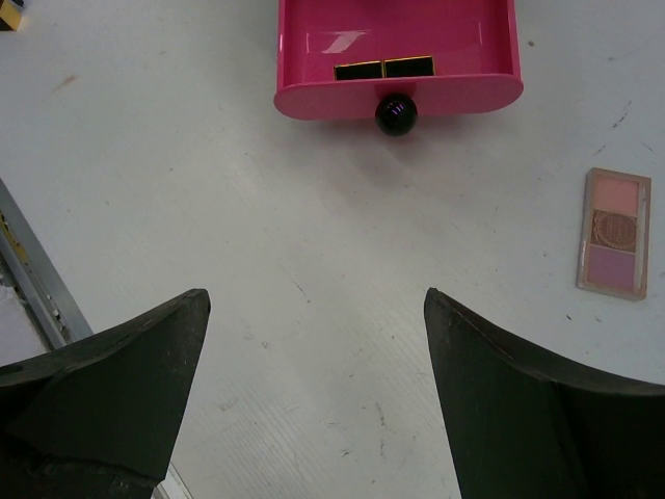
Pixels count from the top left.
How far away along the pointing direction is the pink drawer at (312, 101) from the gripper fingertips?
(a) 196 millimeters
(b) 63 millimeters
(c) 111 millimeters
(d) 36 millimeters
a
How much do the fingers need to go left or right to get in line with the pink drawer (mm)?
10 millimeters left
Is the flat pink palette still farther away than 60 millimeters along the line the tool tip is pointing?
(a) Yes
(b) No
a
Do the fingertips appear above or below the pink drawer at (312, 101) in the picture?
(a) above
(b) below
b
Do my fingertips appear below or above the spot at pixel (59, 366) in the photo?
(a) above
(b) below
a
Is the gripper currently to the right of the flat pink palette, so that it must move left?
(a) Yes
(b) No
b
